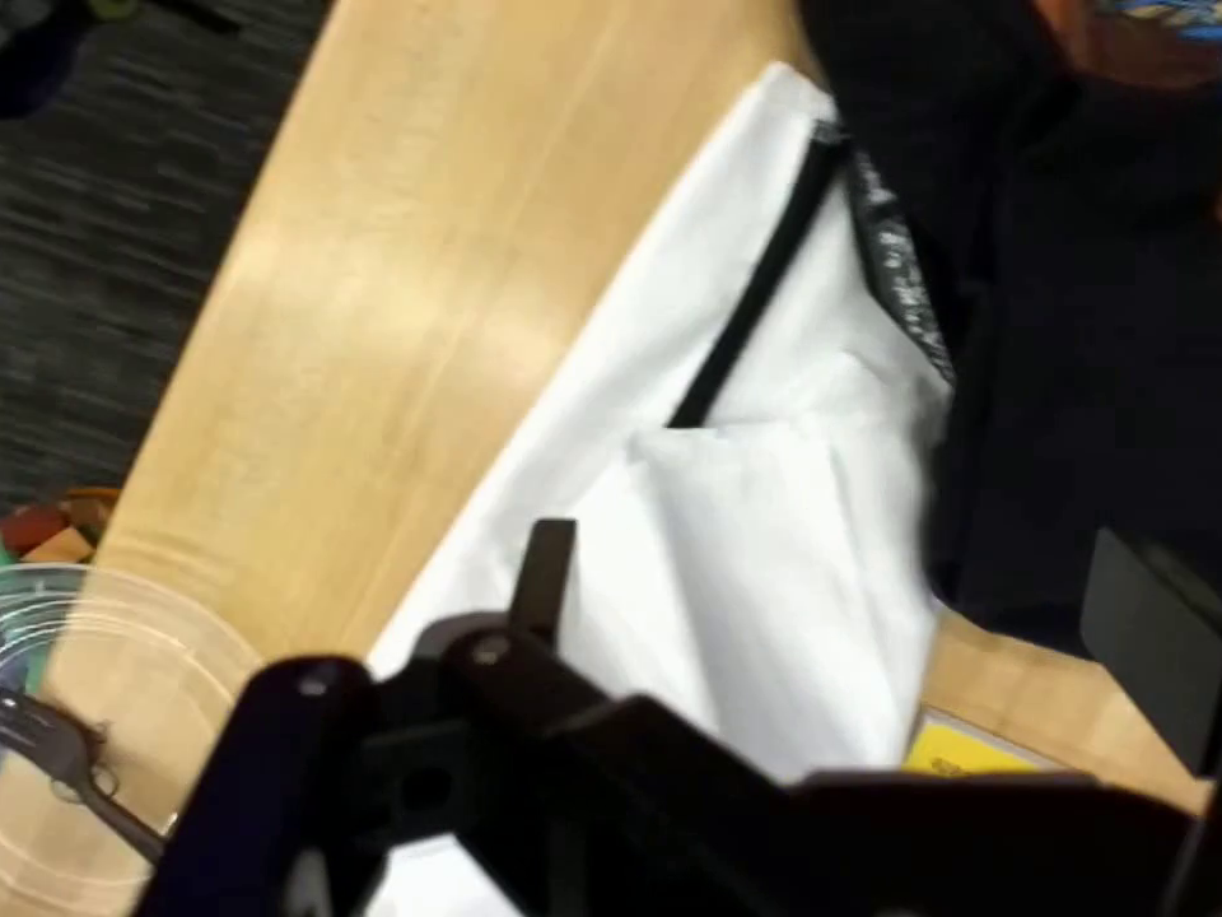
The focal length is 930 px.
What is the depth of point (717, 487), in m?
0.36
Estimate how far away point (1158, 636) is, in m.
0.14
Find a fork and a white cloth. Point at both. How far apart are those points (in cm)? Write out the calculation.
Fork: at (55, 750), depth ≈ 38.3 cm
White cloth: at (758, 548), depth ≈ 36.4 cm
Gap across the image ≈ 29.8 cm
Depth gap = 38.3 − 36.4 = 1.9 cm
Distance = √(gap across the image² + depth gap²) = √(29.8² + 1.9²) = 29.9 cm
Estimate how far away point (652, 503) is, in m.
0.34
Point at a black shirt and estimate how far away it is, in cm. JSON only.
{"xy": [1138, 333], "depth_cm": 32.2}
